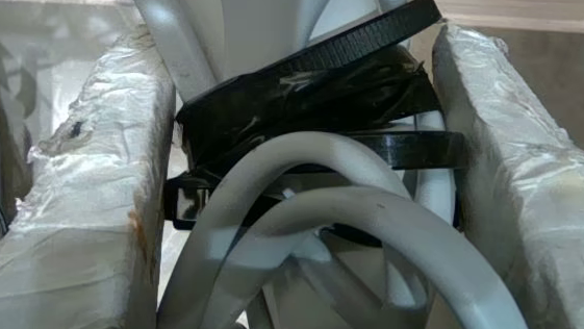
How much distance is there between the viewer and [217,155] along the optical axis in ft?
0.389

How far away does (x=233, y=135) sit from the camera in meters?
0.117

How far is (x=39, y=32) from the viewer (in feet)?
2.501

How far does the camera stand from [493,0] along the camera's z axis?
0.335 meters

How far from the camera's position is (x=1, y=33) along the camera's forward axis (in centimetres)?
75.6

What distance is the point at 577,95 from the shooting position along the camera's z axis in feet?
1.609
